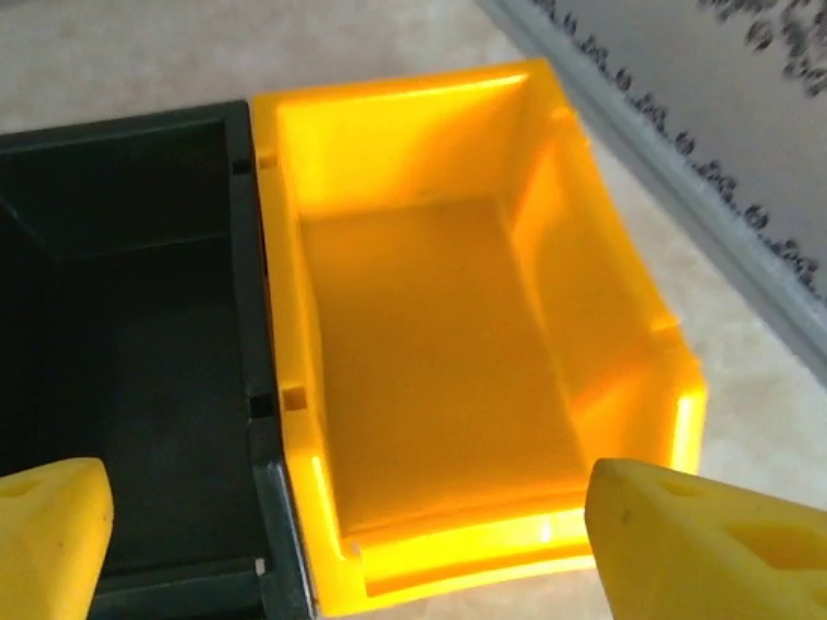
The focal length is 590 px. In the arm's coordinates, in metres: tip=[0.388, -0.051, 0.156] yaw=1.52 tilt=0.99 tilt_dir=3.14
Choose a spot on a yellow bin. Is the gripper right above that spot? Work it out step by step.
Yellow bin: at (587, 252)
Where the gripper would land: (371, 550)
Gap right in the picture ~ 0.079 m
Gap up in the picture ~ 0.094 m
Picture right, in the arm's axes = (cos(yaw), sin(yaw)) = (cos(1.52), sin(1.52)) = (0.051, 0.999)
Picture up, in the arm's axes = (-sin(yaw), cos(yaw)) = (-0.999, 0.051)
Move = gap right * picture right + gap up * picture up = 0.079 * (0.051, 0.999) + 0.094 * (-0.999, 0.051) = (-0.090, 0.084) m
New position = tip + move = (0.388, -0.051) + (-0.090, 0.084) = (0.298, 0.033) m
Distance to move = sqrt((-0.090)**2 + 0.084**2) = 0.123 m
Lined up (within 0.02 m)? 0.123 >= 0.02, so no
